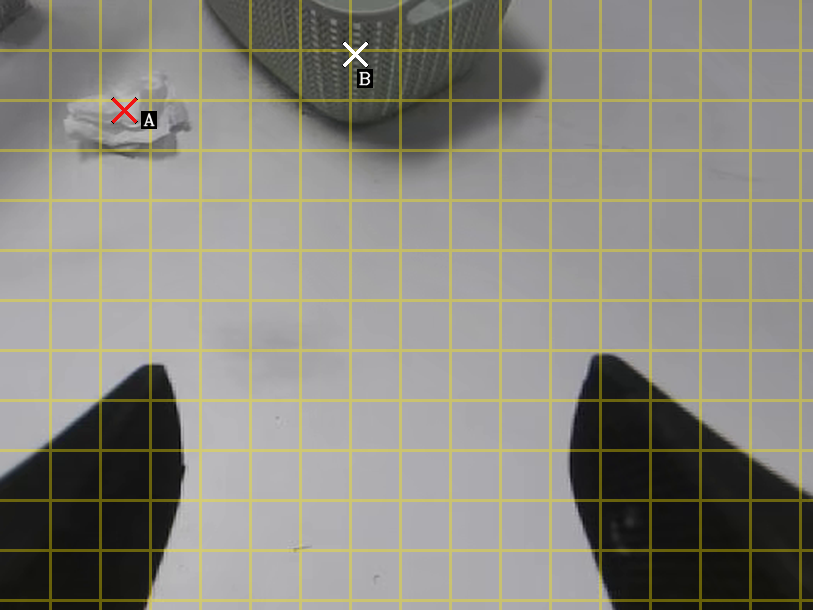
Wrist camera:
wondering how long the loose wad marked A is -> 64 mm
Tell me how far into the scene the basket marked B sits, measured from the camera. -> 385 mm
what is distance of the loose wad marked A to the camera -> 428 mm
